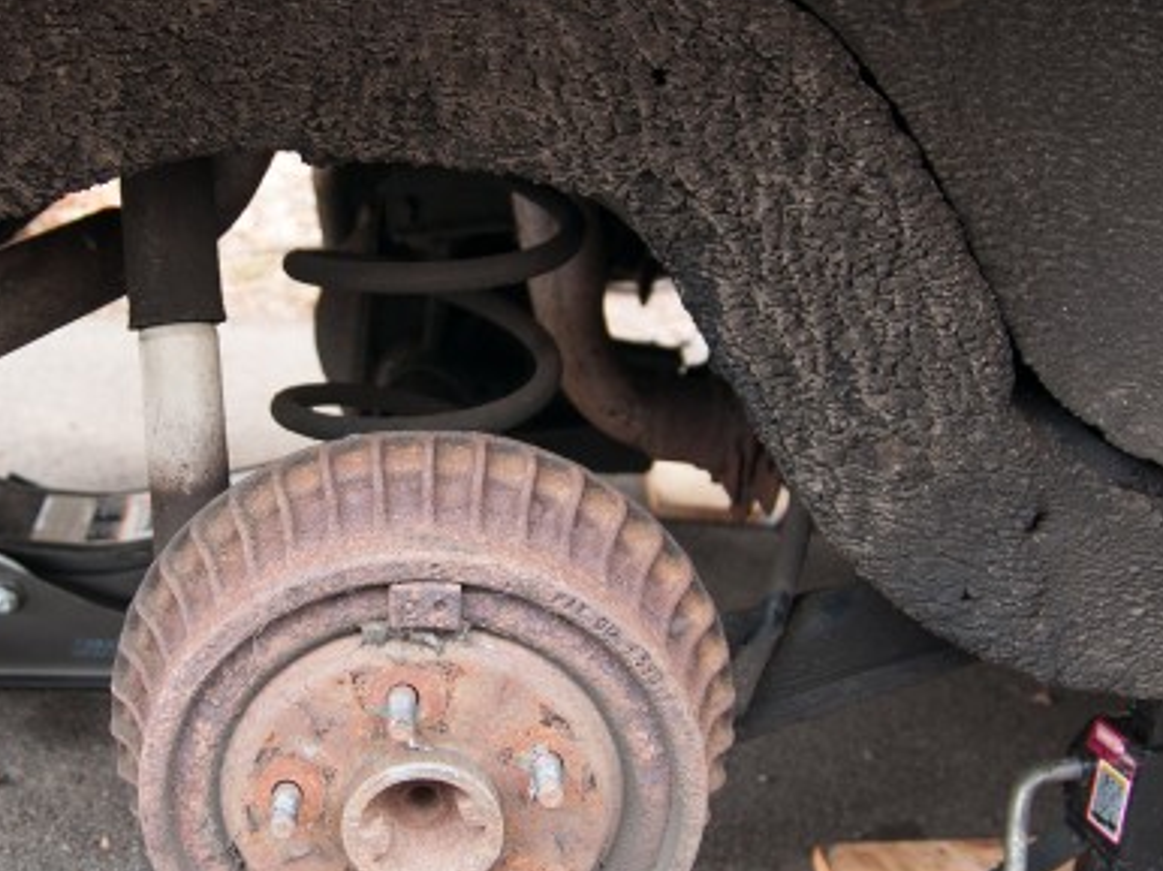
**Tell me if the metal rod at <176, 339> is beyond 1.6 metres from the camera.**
no

